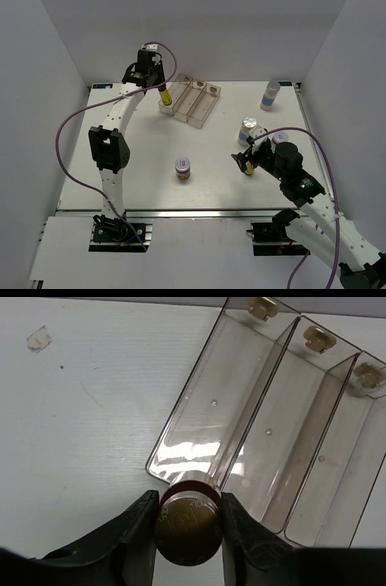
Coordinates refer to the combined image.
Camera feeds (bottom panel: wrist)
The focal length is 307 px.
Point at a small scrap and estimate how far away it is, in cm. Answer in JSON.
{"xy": [37, 338], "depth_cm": 34.6}
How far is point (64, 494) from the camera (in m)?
0.343
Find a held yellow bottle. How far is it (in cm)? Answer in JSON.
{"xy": [187, 528], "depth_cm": 12.1}
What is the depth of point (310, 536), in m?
0.386
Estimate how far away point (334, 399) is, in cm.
36.5
